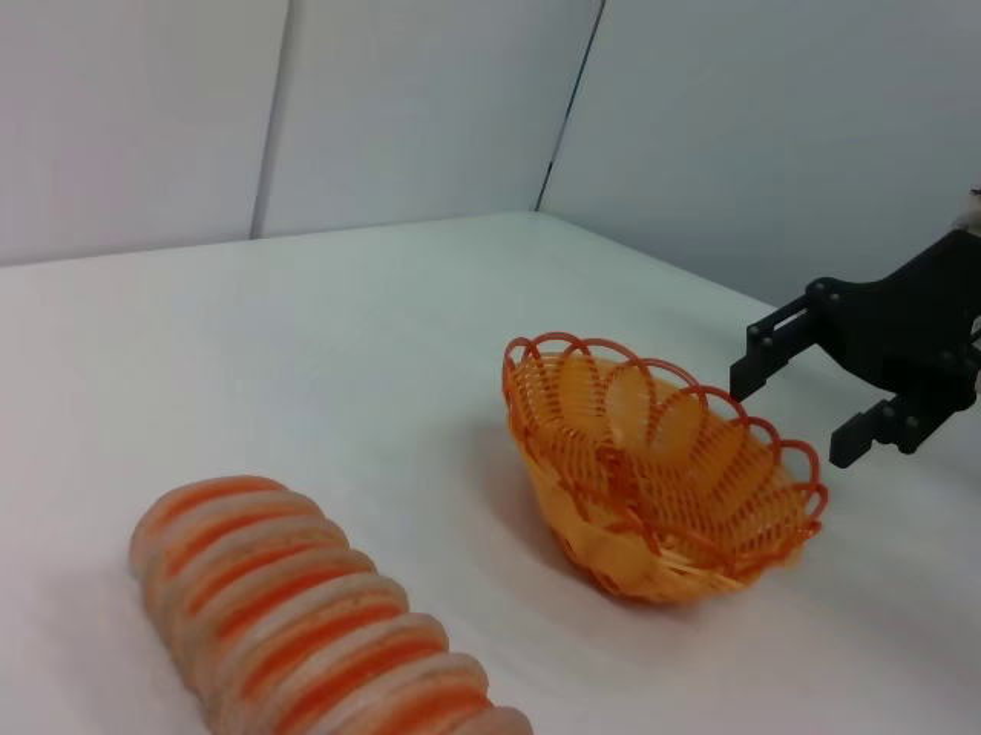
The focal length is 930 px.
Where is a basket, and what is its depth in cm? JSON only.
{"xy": [672, 498], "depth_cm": 41.1}
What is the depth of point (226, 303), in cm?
49.7
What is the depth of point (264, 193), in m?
0.59
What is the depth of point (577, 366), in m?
0.45
